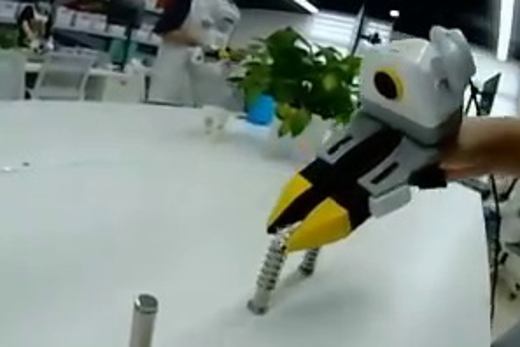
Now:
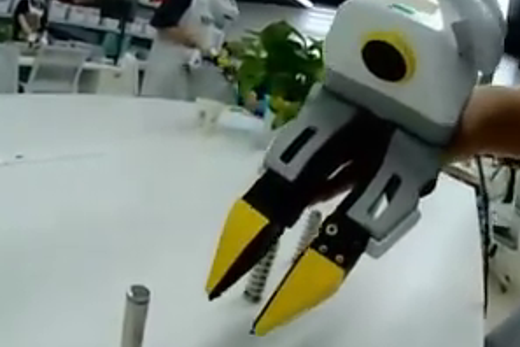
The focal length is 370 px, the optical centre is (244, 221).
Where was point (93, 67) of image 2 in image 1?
[99, 73]
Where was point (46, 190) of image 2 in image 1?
[53, 197]
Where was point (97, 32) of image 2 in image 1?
[103, 38]
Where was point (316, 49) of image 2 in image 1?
[322, 56]
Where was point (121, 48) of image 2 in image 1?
[127, 54]
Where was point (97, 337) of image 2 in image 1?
[103, 345]
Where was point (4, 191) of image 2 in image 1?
[11, 199]
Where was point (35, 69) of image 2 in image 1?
[42, 75]
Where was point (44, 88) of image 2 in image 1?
[51, 94]
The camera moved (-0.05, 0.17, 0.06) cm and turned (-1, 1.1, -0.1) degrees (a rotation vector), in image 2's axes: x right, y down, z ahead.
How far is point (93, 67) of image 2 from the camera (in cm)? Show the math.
Same point in image 1: (99, 73)
Lens distortion: too large to triangulate
Estimated depth: about 267.2 cm
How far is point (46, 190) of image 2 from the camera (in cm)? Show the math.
Same point in image 1: (53, 197)
Lens distortion: too large to triangulate
Estimated depth: about 37.9 cm
